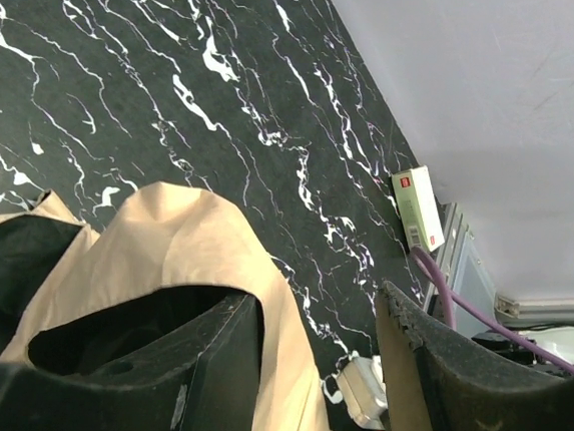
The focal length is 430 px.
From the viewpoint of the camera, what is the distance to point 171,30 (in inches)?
13.98

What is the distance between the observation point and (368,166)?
0.544 m

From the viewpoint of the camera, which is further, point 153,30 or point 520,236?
point 520,236

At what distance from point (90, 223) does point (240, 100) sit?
179mm

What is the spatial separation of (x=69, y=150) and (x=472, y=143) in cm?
54.5

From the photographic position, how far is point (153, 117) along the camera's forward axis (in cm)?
33.0

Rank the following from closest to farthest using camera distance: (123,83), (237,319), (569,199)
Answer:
(237,319) → (123,83) → (569,199)

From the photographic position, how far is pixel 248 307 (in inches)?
4.34

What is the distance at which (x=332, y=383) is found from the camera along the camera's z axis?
1.383ft

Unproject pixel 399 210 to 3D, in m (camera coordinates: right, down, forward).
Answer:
(0.155, -0.006, 0.585)

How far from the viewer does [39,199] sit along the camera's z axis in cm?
26.1

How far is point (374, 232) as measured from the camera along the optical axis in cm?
53.1

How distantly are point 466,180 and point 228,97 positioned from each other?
456 mm

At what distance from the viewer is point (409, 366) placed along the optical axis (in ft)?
0.263

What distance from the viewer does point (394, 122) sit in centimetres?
61.9

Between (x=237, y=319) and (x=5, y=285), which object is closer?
(x=237, y=319)

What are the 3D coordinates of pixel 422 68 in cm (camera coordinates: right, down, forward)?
(18.4, -20.0, 58.0)

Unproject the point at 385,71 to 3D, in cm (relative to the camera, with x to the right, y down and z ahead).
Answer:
(13.8, -20.1, 60.2)

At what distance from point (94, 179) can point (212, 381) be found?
0.245 meters

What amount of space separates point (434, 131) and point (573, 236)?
0.302 m

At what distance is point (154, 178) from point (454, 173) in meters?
0.517

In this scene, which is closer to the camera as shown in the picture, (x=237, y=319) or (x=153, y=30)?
(x=237, y=319)

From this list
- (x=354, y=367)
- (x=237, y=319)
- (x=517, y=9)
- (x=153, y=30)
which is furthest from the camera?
(x=517, y=9)
